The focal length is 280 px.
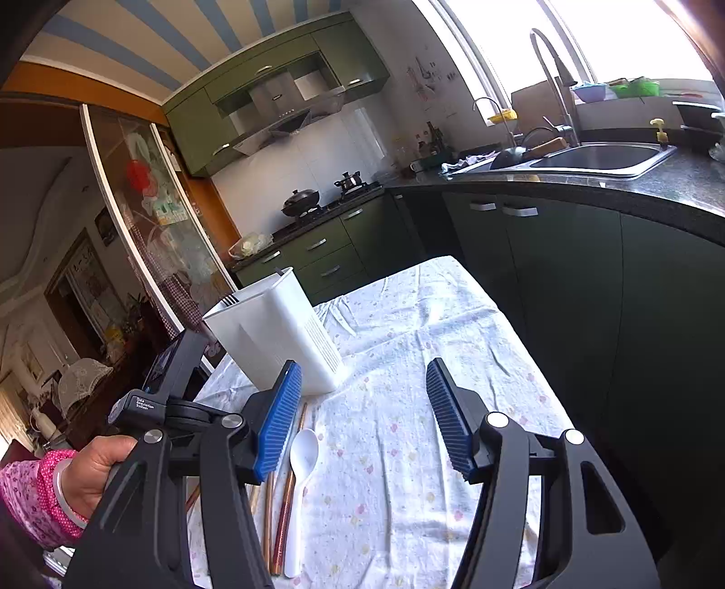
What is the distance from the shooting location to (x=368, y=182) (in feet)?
7.609

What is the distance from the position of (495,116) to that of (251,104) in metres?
2.017

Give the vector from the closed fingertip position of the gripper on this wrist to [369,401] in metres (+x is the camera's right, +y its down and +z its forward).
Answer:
(0.010, 0.079, 0.173)

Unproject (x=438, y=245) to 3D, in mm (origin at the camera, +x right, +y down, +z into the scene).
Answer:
(421, -287, 1435)

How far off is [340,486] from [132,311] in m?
2.894

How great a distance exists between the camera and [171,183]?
4.829ft

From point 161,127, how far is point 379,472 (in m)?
2.478

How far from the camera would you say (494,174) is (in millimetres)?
673

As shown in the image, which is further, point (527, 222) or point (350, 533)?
point (527, 222)

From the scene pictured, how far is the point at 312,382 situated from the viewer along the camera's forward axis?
1.112 ft

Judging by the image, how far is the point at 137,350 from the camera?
1.627 meters

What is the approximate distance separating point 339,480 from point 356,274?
73.44 inches

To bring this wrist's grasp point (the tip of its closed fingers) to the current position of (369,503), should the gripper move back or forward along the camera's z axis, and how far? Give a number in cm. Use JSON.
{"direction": "forward", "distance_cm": 5.7}

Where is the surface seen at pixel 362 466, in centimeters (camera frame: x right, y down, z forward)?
(0.2, 15.5, 22.6)

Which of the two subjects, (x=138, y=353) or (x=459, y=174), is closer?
(x=459, y=174)

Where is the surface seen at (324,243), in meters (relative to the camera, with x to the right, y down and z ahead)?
(-0.249, -0.390, 1.930)

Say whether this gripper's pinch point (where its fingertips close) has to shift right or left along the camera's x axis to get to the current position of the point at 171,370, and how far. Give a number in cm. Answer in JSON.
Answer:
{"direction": "left", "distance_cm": 16.5}

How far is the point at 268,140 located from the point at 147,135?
1.037 metres

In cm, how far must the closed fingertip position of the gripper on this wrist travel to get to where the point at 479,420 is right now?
6.4

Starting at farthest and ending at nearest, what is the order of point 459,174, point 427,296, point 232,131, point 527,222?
point 232,131, point 459,174, point 527,222, point 427,296

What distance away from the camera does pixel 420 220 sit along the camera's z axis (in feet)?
4.924

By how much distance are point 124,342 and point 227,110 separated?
2182mm

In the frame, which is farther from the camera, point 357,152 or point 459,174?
point 357,152

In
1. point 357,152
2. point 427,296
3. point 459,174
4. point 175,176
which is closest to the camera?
point 427,296

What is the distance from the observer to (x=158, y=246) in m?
1.179

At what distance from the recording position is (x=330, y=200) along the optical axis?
7.654 ft

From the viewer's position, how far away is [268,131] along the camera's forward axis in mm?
1762
